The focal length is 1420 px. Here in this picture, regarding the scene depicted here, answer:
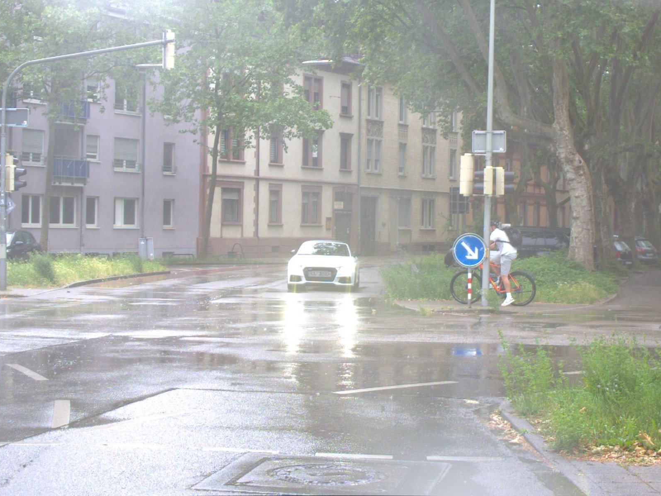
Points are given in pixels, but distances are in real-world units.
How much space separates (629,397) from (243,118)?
55632mm

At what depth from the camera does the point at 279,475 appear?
8.49m

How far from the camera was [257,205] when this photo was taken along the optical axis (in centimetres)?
7624

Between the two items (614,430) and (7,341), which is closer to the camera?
(614,430)

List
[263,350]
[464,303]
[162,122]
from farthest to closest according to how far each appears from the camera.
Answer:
[162,122]
[464,303]
[263,350]

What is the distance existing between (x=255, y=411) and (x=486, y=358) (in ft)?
55.6

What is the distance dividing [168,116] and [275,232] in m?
11.3

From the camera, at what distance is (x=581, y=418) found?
34.2 feet

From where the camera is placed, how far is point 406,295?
32.5 metres

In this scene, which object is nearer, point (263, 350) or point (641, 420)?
point (641, 420)

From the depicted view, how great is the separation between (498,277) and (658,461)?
67.8 ft

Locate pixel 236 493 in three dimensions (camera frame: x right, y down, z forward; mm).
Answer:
(-519, 1352, 7854)

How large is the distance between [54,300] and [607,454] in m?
22.2

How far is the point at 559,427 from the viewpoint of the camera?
10290 millimetres

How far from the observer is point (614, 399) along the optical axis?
10844 millimetres

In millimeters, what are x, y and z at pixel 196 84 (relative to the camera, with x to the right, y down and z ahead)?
(-6049, -7274, 63491)

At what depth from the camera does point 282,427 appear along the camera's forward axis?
10.5 metres

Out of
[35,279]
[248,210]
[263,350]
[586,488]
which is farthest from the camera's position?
[248,210]

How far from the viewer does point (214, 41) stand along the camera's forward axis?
218ft

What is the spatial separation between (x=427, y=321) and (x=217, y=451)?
1859cm

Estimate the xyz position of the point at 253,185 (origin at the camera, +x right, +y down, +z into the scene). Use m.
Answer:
(-4.16, -3.33, 75.92)

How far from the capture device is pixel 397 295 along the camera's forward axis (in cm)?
3364

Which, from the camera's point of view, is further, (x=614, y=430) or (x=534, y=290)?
(x=534, y=290)
